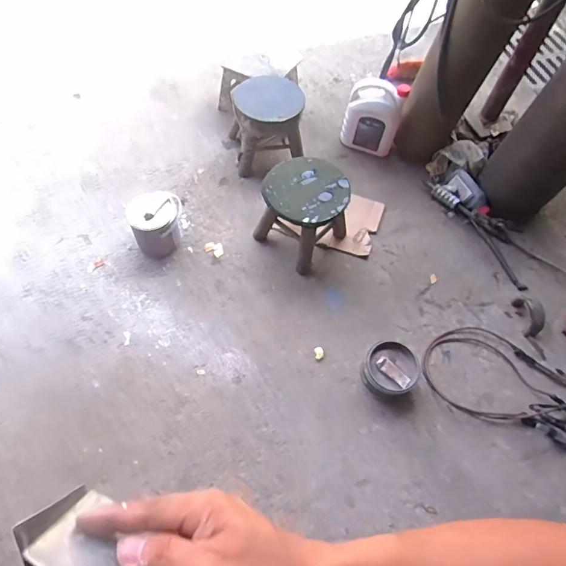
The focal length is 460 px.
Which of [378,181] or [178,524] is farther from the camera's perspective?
[378,181]

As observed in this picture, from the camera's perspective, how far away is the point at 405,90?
170.2 centimetres

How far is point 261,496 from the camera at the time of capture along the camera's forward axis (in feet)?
3.955

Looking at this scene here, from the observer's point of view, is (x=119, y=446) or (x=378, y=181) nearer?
(x=119, y=446)

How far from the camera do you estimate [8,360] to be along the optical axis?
4.559 feet

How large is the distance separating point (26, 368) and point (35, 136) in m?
1.222

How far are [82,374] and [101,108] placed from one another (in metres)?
1.425

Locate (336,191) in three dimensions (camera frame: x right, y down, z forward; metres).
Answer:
(0.165, -0.288, 1.435)

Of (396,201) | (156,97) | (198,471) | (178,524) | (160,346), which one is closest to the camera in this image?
(178,524)

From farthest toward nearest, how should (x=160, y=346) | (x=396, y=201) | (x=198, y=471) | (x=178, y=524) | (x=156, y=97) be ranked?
1. (x=156, y=97)
2. (x=396, y=201)
3. (x=160, y=346)
4. (x=198, y=471)
5. (x=178, y=524)

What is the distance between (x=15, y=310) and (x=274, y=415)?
92.7cm

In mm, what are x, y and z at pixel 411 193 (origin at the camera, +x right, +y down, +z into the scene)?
(513, -362, 1857)

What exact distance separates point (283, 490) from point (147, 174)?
1.256 m

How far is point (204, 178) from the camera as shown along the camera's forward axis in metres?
1.797

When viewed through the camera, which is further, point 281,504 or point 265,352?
point 265,352

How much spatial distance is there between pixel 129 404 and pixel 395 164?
137.9 centimetres

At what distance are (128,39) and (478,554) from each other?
2.648m

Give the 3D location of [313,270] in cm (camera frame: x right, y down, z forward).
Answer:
(10.4, -4.5, 160.4)

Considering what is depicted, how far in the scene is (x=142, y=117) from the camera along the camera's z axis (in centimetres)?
200.0

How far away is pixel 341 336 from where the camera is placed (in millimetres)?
1499

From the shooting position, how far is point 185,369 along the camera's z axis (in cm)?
141.0

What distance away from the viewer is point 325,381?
1.425 m

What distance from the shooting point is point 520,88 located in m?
2.365
